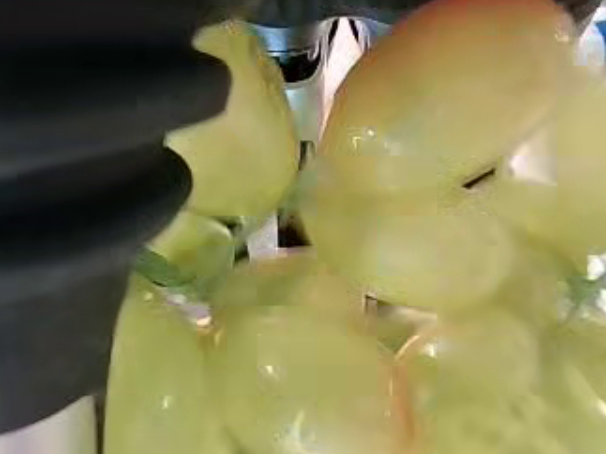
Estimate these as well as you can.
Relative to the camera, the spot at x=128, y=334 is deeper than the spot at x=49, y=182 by 39 millimeters.
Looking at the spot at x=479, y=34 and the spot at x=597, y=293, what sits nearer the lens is the spot at x=479, y=34.
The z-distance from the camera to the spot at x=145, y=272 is 100 millimeters.
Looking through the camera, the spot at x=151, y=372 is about 102 millimeters away.
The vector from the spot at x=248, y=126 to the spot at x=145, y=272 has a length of 32 millimeters.
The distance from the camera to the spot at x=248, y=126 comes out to 111 millimeters.
